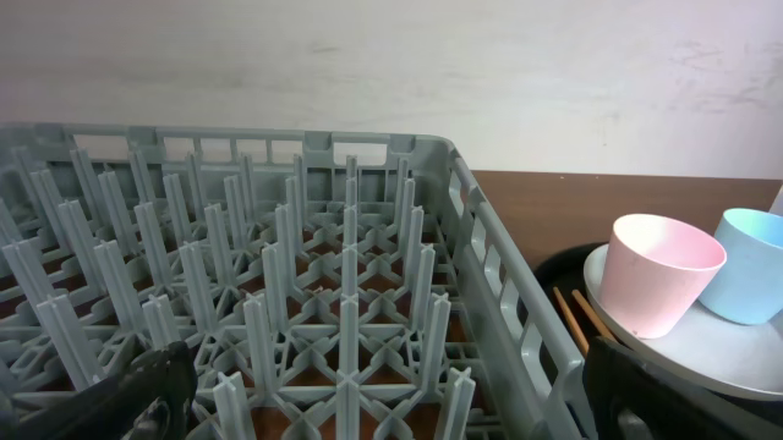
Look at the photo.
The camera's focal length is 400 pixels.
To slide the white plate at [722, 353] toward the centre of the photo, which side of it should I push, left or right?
right

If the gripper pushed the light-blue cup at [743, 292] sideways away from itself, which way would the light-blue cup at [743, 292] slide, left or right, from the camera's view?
right

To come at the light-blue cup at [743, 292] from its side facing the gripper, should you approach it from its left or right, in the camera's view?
left

